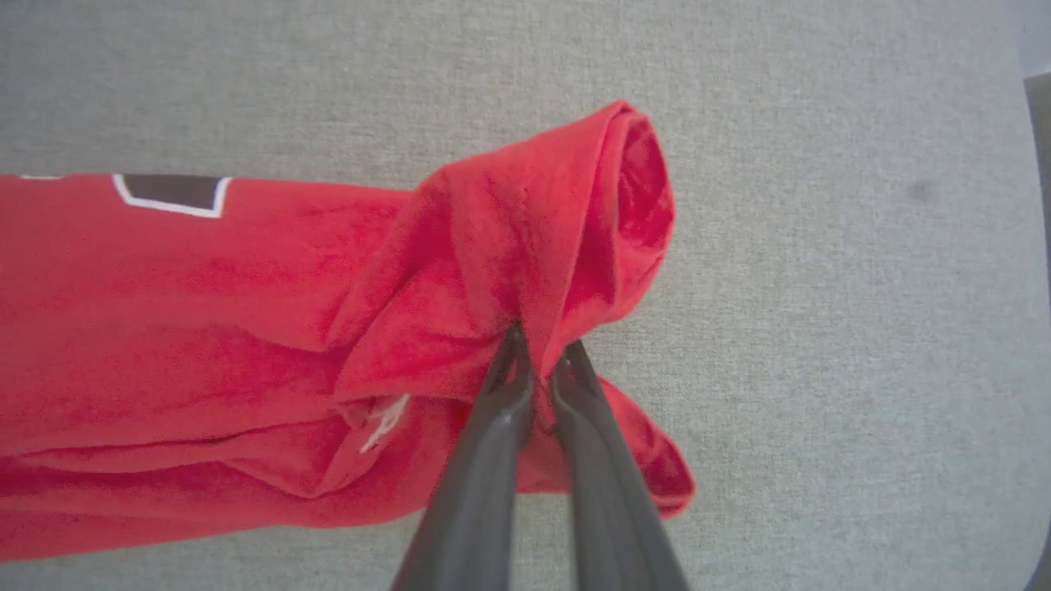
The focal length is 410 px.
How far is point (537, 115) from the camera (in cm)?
15.1
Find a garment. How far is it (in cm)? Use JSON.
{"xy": [253, 322], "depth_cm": 11.8}
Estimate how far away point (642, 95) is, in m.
0.156
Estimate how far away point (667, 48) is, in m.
0.160
